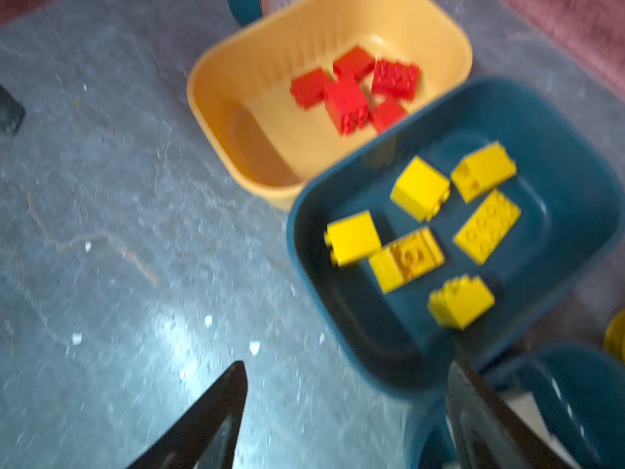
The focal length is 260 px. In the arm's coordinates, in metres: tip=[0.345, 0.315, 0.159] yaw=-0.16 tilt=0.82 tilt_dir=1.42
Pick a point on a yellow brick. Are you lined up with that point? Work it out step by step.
Yellow brick: at (486, 167)
Spot straight below the gripper: (342, 357)
Offset right in the image ≈ 0.133 m
Offset up in the image ≈ 0.146 m
Image right, in the arm's axes = (cos(yaw), sin(yaw)) = (cos(-0.16), sin(-0.16)) = (0.987, -0.159)
Image up, in the arm's axes = (-sin(yaw), cos(yaw)) = (0.159, 0.987)
Move = offset right × image right + offset up × image up = 0.133 × (0.987, -0.159) + 0.146 × (0.159, 0.987) = (0.154, 0.123) m
New position = tip + move = (0.345, 0.315) + (0.154, 0.123) = (0.499, 0.438) m
Length of the move = √(0.154² + 0.123²) = 0.197 m
Lined up (within 0.02 m)? 0.197 ≥ 0.02, so no
